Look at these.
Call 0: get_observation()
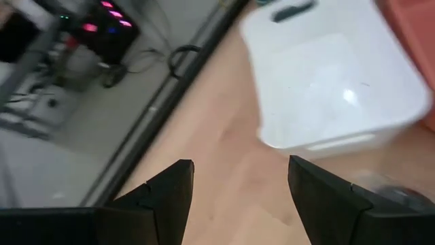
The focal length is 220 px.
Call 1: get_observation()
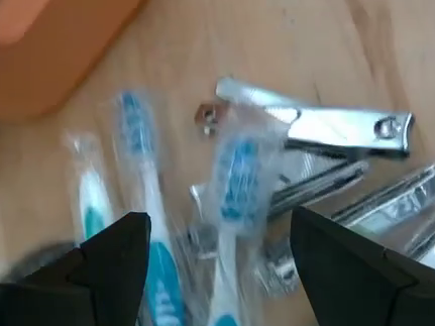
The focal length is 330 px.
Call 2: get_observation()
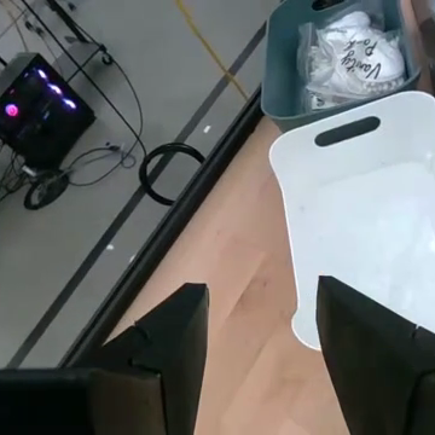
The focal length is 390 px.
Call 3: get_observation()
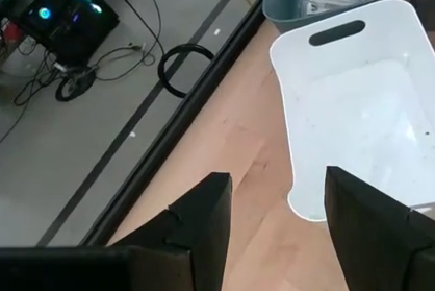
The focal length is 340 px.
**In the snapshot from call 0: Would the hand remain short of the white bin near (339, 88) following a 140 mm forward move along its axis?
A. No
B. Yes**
B. Yes

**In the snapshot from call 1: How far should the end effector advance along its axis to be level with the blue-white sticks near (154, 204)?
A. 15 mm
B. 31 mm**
B. 31 mm

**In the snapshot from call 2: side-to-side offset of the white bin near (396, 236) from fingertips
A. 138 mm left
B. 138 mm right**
B. 138 mm right

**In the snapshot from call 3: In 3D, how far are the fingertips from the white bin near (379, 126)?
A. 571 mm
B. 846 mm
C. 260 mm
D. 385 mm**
C. 260 mm

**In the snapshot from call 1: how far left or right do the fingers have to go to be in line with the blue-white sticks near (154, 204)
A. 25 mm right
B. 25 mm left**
B. 25 mm left

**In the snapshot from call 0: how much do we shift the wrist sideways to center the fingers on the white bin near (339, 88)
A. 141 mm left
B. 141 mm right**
B. 141 mm right

